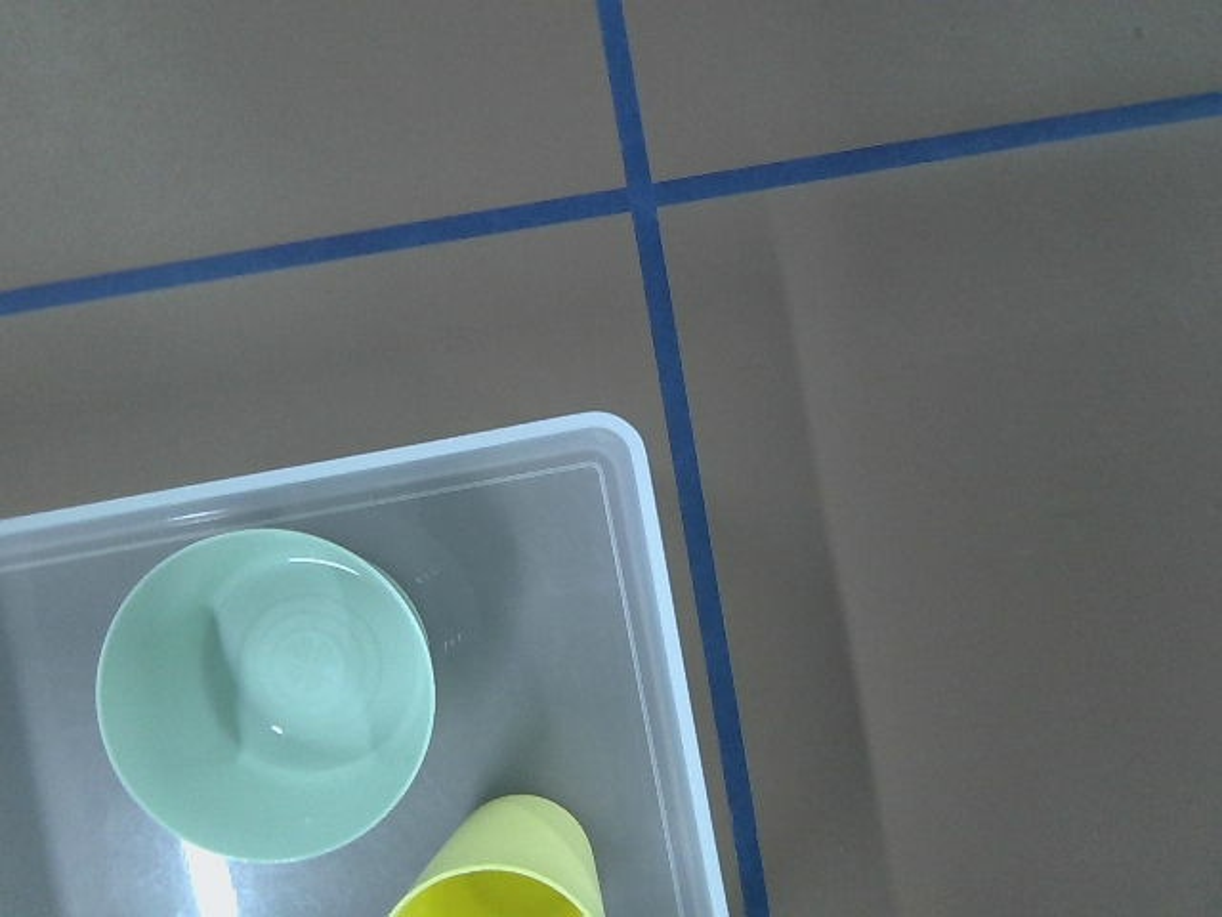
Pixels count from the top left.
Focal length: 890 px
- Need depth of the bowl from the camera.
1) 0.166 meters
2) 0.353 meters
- 2
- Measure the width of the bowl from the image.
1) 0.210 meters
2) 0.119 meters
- 2
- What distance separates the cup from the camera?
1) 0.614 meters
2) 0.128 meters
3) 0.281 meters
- 3
